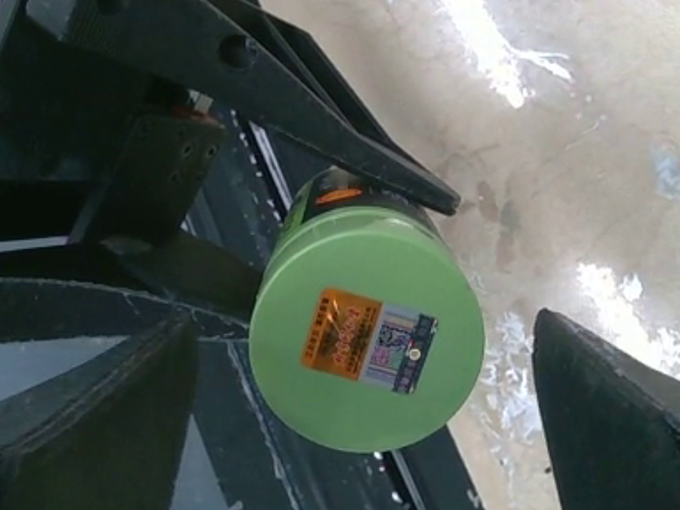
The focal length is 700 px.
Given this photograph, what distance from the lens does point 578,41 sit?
0.28m

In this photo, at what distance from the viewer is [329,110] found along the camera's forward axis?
0.18 metres

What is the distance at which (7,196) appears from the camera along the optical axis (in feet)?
0.58

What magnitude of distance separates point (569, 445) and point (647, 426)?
3.0cm

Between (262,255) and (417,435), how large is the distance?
0.800ft

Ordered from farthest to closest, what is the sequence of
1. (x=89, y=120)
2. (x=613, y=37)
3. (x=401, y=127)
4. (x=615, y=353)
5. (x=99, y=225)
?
(x=401, y=127) > (x=613, y=37) > (x=99, y=225) > (x=89, y=120) > (x=615, y=353)

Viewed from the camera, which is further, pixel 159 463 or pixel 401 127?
pixel 401 127

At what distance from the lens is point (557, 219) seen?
29.6 cm

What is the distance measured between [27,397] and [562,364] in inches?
3.30

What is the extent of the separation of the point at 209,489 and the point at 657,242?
0.29 meters

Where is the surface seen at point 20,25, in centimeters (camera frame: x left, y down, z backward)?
(6.5, -4.7, -14.2)

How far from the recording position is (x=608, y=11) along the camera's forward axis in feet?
0.91

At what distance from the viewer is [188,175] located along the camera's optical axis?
227 mm

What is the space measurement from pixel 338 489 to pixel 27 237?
0.23 meters

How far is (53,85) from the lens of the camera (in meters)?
0.16

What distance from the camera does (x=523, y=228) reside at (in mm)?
304

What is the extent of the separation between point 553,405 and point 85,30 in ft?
0.38

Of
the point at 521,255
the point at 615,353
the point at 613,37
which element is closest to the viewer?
the point at 615,353

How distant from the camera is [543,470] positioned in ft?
1.01

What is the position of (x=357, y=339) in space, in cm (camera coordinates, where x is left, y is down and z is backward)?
(-0.4, 1.7, -14.3)

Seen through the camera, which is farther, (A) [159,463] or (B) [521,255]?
(B) [521,255]

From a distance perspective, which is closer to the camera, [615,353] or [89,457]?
[89,457]

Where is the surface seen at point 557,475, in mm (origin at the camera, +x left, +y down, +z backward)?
(-39, 39, -123)
